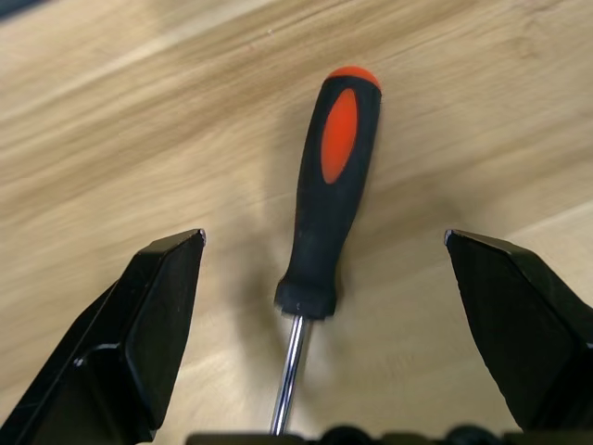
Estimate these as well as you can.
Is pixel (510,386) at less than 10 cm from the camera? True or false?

True.

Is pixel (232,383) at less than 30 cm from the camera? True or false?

True.

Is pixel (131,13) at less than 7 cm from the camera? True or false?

False.

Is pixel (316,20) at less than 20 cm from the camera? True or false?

True.

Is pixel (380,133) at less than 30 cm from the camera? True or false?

True.

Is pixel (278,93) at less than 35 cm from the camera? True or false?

True.

